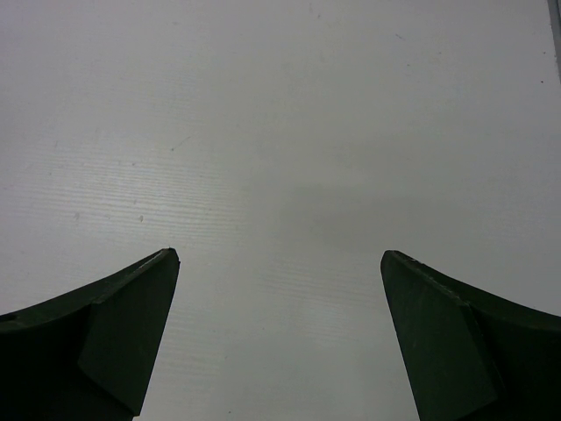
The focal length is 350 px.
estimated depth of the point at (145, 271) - 11.7 centimeters
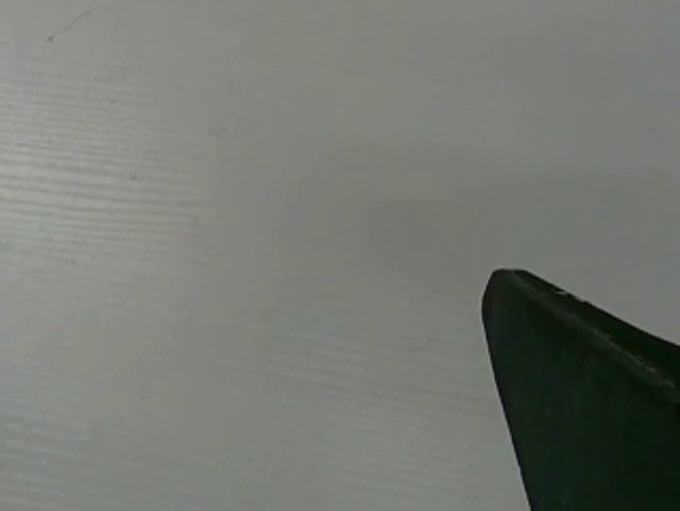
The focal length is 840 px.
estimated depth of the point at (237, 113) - 30.9 centimeters
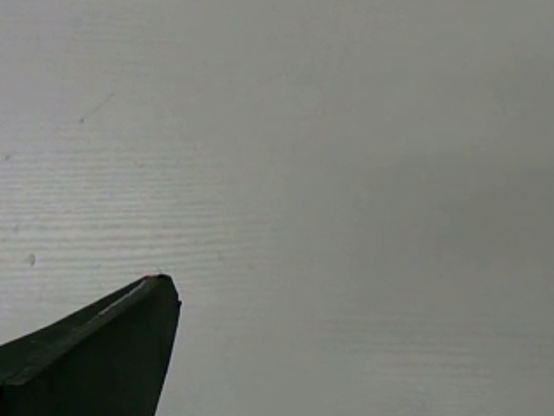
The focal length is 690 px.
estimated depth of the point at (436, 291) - 29.7 centimeters
